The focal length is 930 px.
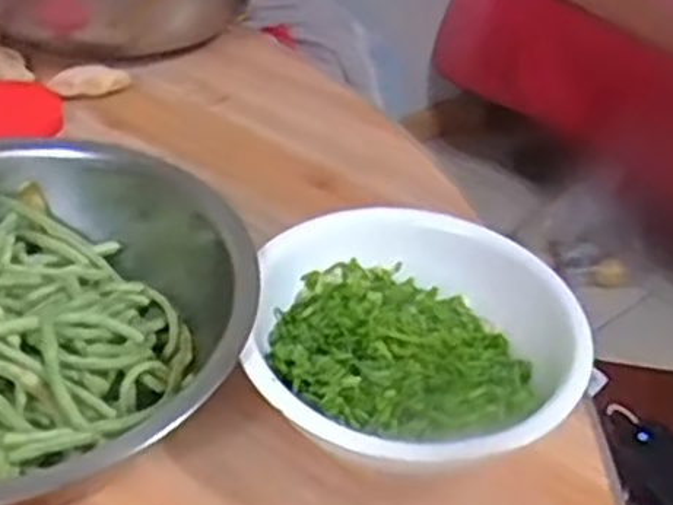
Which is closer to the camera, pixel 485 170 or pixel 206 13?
pixel 206 13

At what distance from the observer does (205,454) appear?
51.5 cm

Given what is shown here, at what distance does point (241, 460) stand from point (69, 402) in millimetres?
99

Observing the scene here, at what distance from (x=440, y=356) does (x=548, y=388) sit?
2.89 inches

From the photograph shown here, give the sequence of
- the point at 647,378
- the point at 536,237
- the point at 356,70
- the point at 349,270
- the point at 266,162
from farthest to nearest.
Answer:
the point at 536,237, the point at 356,70, the point at 647,378, the point at 266,162, the point at 349,270

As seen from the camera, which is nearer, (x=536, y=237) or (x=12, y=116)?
(x=12, y=116)

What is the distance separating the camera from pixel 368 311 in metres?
0.514

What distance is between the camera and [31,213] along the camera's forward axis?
592mm

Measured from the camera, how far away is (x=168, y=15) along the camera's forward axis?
82.9 centimetres

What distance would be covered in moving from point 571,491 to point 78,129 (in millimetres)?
477

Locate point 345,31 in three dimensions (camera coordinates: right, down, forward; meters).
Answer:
(0.012, -0.300, 1.252)

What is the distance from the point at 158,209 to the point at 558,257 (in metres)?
1.344

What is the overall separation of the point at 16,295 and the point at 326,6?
0.822 meters

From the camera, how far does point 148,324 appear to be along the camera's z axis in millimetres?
562

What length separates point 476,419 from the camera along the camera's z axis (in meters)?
0.480

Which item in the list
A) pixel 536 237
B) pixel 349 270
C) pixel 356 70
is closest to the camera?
pixel 349 270

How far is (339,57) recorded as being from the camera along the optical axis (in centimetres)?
118.8

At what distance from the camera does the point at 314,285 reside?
563mm

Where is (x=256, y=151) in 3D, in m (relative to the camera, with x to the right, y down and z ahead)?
(-0.065, -0.082, 0.745)

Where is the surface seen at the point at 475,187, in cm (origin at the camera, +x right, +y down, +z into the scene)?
(28.9, -13.6, 194.8)

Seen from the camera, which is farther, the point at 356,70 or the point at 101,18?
the point at 356,70

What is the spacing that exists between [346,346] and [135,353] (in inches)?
4.65

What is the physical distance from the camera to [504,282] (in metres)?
0.562
